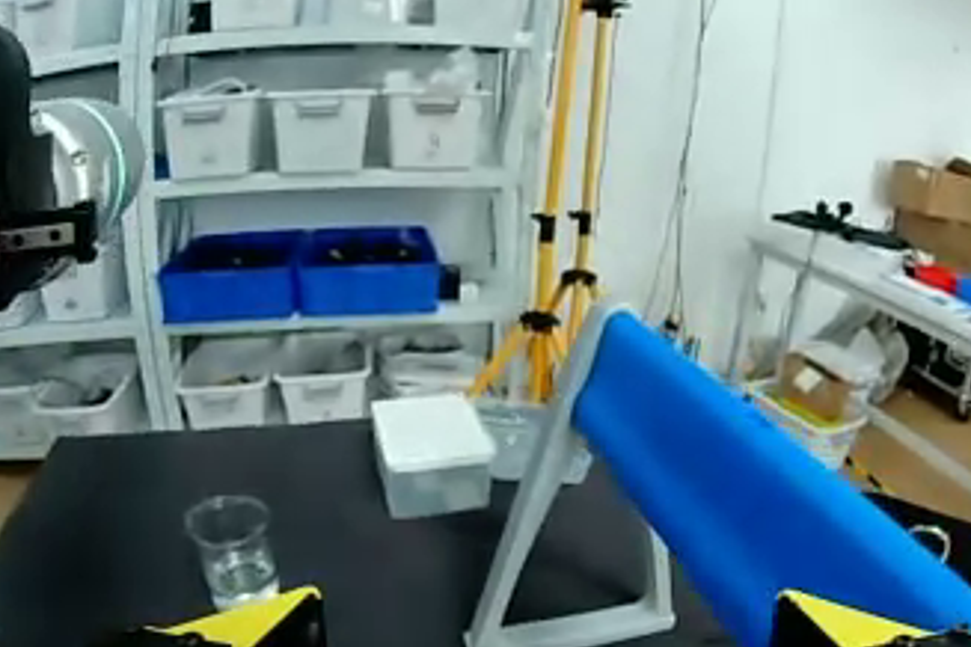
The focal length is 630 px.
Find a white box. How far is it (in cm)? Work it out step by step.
Pixel: (429, 452)
Edges: (380, 462), (494, 446)
Span in the image = √((494 - 380)² + (462 - 446)²) = 115 px
Actual span ≈ 11.1 cm
Distance = focal length × actual span / span in the image = 630 × 11.1 / 115 = 60.8 cm
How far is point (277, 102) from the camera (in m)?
1.417
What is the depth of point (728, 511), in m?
0.225
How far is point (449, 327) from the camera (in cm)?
238.5
